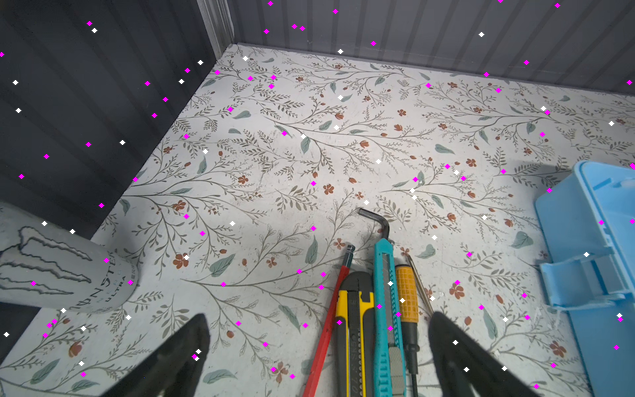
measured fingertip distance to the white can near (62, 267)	22.0 centimeters
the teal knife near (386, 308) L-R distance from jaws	right: 7.6 centimeters
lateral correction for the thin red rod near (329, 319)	right: 1.5 centimeters
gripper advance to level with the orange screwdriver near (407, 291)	11.2 centimeters
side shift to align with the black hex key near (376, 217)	right: 8.2 centimeters
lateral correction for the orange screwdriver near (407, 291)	right: 10.0 centimeters
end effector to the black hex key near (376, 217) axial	19.4 centimeters
